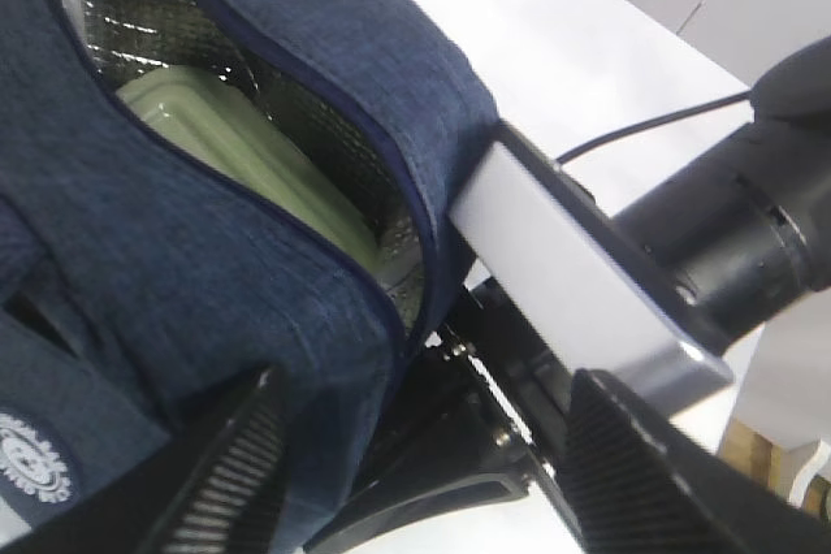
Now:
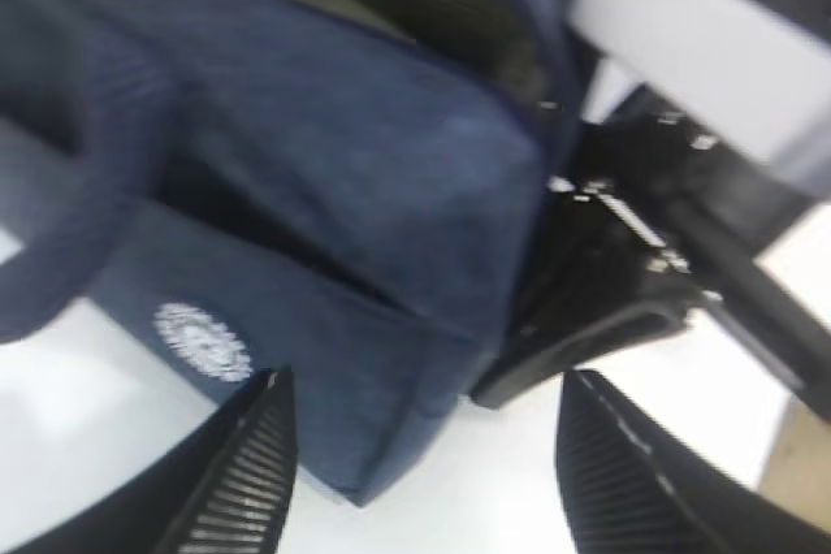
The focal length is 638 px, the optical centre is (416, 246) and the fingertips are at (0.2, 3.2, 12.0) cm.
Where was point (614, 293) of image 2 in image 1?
[461, 459]
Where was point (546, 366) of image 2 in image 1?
[388, 520]
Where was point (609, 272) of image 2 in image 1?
[460, 436]
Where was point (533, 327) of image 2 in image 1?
[379, 481]
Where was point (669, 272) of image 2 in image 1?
[514, 444]
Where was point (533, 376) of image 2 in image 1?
[374, 529]
